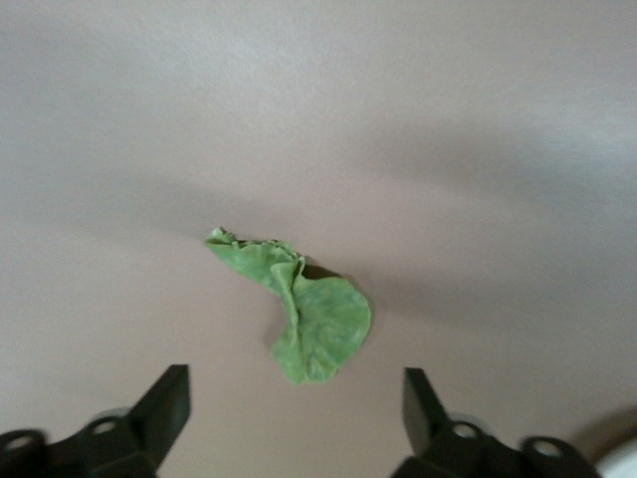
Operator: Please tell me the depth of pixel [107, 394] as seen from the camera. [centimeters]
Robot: 36.9 cm from the camera.
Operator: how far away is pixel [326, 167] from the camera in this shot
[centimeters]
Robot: Roughly 27.1 cm from the viewpoint.
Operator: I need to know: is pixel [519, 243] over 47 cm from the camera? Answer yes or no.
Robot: no
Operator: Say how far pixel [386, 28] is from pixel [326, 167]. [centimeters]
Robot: Straight line: 9.5 cm.
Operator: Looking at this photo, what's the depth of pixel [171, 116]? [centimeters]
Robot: The camera is 27.4 cm from pixel [171, 116].
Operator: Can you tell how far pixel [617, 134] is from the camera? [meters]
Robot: Roughly 0.240 m.
